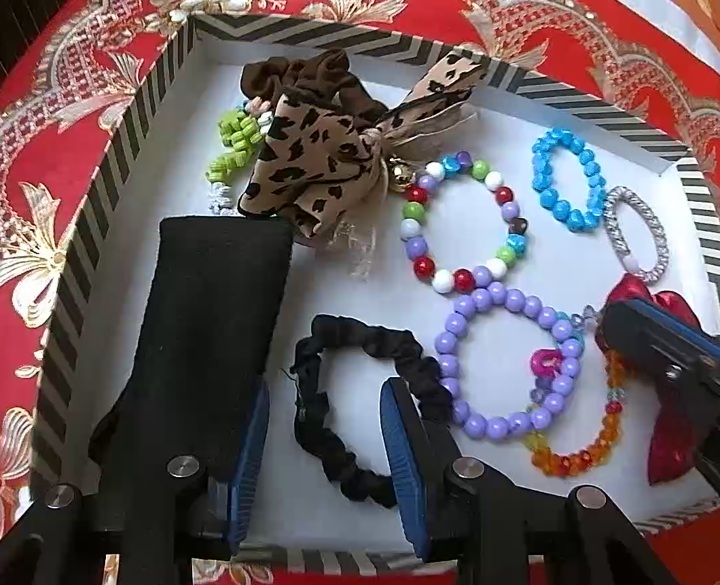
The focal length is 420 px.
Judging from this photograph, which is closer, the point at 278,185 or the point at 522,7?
the point at 278,185

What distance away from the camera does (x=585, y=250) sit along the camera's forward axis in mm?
204

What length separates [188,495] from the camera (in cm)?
7.0

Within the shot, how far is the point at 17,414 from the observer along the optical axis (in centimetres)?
12.6

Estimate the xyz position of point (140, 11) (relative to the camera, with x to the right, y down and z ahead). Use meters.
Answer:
(-0.147, -0.197, 0.213)

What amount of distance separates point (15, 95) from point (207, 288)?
212 mm

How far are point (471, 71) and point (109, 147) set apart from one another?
16.6 centimetres

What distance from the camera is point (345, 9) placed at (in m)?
0.234

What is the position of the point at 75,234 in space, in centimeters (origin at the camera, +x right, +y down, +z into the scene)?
(-9.7, -2.0, 11.9)

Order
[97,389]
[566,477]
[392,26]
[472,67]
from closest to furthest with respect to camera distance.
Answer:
[97,389]
[566,477]
[472,67]
[392,26]

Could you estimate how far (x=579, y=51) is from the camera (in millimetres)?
253

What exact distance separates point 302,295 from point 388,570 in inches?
4.21

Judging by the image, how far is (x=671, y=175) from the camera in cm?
23.6

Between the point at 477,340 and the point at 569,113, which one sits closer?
the point at 477,340

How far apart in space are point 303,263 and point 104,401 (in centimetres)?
9.7

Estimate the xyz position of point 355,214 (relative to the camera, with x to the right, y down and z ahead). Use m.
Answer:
(-0.001, -0.029, 0.152)

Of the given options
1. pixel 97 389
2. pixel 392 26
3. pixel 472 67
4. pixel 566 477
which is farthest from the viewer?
pixel 392 26

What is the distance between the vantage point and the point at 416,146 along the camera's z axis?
187mm

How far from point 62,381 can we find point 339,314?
0.353 ft

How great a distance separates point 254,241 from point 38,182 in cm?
13.5

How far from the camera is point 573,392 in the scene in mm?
174

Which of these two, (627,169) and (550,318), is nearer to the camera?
(550,318)

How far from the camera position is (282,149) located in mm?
120
